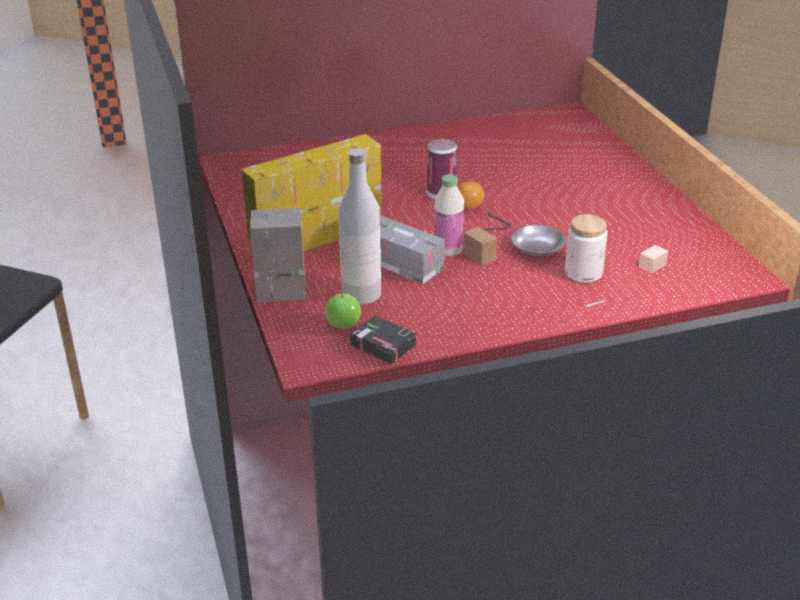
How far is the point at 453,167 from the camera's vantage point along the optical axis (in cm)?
238.5

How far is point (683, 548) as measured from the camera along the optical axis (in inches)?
77.97

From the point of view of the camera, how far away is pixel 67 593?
8.580 ft

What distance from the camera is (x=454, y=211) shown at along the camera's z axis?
2.173 m

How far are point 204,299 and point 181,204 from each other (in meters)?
0.184

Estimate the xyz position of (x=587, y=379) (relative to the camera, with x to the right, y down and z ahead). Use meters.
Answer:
(0.287, 0.122, 1.676)

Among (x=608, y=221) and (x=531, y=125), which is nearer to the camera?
(x=608, y=221)

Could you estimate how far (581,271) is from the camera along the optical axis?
212.1 centimetres

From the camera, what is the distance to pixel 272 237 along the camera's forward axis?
2015 mm

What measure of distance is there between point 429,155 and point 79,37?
152.25 inches

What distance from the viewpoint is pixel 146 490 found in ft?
9.533

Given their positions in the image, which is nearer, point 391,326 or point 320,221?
point 391,326

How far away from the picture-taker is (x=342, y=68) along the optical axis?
2608mm

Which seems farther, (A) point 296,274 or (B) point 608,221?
(B) point 608,221

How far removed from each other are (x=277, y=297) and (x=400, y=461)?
558mm

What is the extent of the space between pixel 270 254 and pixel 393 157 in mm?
662

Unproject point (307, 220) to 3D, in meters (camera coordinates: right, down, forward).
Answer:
(-0.187, -0.161, 2.215)

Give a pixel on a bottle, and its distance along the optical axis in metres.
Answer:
(359,235), 2.002 metres
